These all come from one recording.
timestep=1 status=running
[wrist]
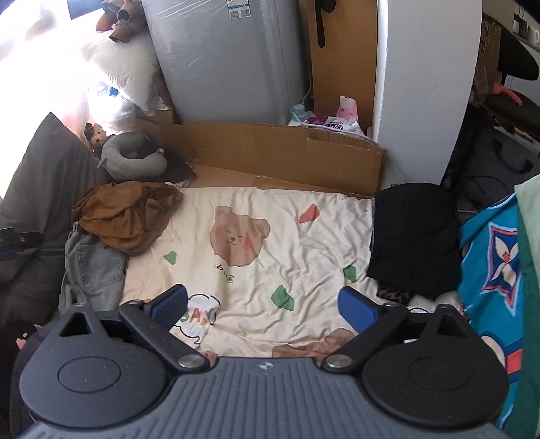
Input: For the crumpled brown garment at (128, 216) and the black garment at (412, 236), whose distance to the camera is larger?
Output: The crumpled brown garment
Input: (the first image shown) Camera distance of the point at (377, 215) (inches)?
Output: 24.7 in
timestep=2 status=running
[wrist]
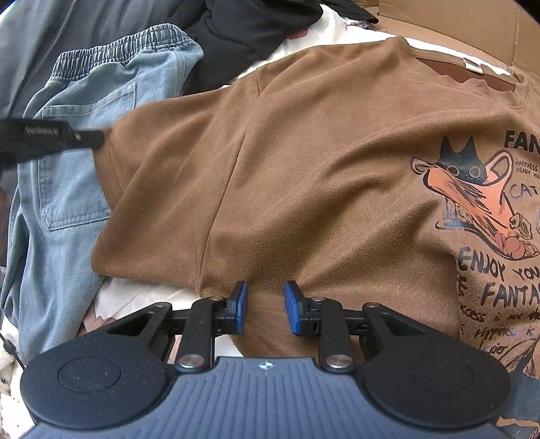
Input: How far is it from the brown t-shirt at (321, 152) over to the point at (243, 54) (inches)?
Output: 7.4 in
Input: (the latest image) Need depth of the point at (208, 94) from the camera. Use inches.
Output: 9.2 in
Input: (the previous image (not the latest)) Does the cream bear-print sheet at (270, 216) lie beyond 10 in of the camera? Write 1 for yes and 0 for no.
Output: 1
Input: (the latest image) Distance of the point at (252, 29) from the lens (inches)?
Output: 9.5 in
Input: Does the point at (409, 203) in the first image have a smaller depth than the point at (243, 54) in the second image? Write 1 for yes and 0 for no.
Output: 0
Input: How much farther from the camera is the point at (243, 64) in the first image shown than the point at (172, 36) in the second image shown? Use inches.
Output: 16.7 in
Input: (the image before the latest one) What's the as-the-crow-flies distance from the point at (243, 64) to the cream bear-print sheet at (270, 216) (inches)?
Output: 19.8 in
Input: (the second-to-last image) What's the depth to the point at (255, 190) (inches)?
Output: 34.7 in
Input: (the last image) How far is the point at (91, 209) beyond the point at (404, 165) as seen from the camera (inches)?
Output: 2.3 in
